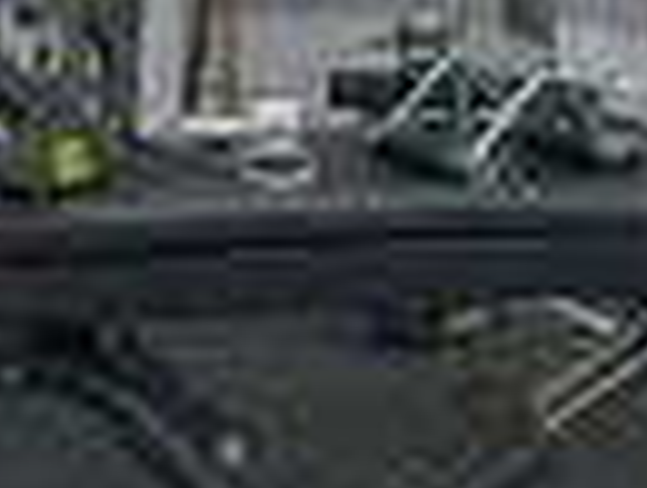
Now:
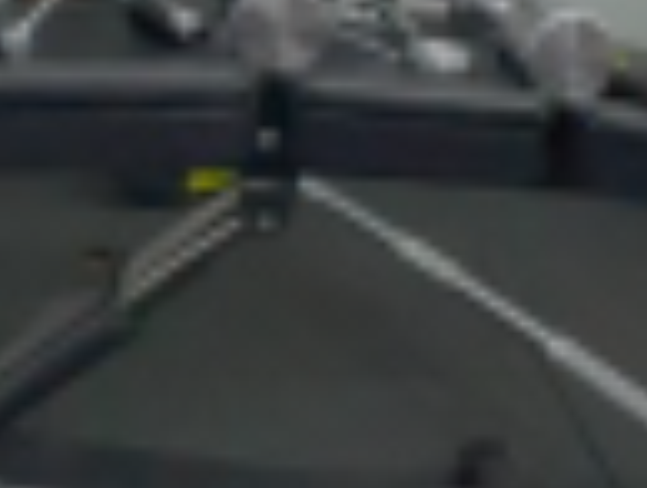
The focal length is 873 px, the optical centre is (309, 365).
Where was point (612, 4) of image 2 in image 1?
out of view
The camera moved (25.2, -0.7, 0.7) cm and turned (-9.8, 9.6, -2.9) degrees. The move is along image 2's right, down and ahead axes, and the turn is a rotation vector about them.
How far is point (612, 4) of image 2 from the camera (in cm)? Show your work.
Same point in image 1: out of view, so can't triangulate
Estimated depth: about 427.6 cm
